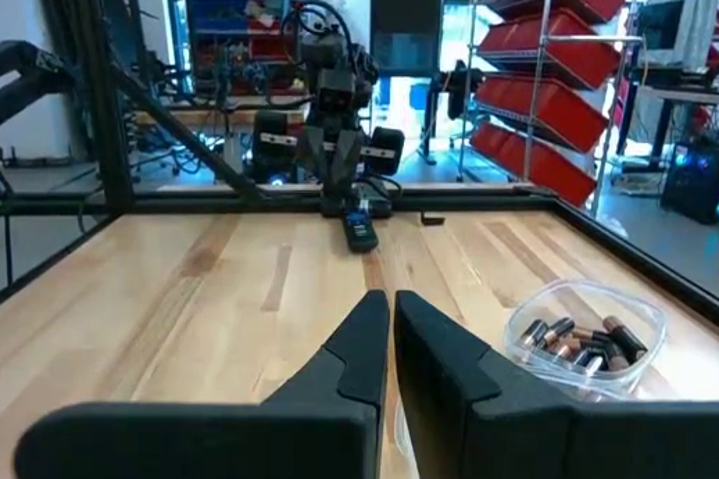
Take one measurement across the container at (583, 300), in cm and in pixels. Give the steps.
True size ≈ 13.0 cm
Edges: (516, 310), (651, 362)
Apparent size = √((651 − 516)² + (362 − 310)²) = 145 px
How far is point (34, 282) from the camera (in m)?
0.53
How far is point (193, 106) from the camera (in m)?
2.32
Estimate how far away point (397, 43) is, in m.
4.18
